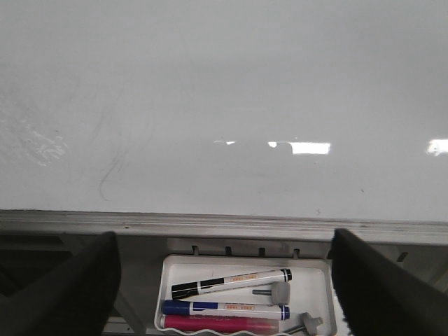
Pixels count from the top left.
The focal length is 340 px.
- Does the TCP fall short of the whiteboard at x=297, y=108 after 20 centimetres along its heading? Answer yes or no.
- no
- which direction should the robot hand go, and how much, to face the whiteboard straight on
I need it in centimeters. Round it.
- 6 centimetres to the right and 1 centimetre up
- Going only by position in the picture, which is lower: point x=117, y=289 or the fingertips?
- point x=117, y=289
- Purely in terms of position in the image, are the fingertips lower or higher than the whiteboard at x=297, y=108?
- lower
